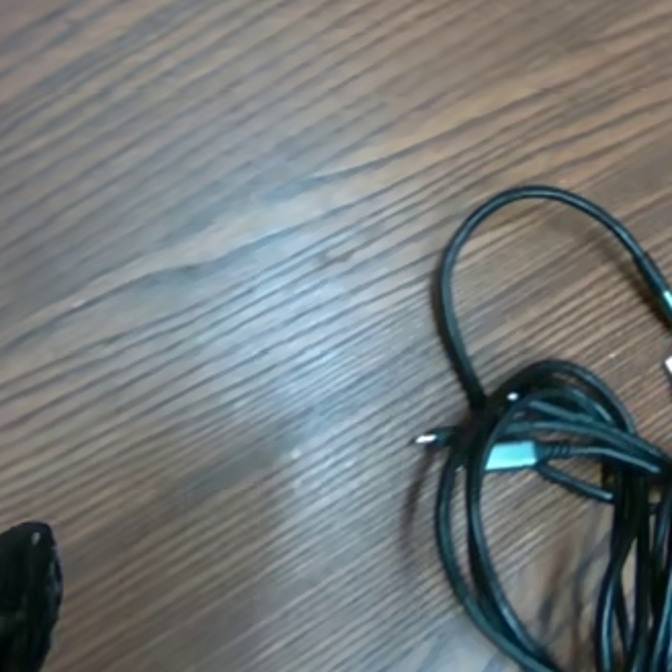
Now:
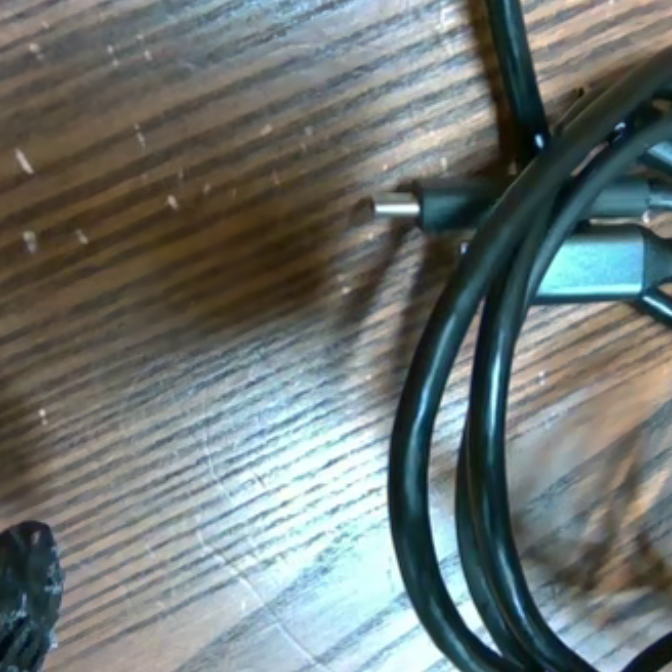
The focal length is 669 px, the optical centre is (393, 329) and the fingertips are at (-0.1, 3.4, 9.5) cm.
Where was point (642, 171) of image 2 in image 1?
[526, 412]
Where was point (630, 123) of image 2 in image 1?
[518, 394]
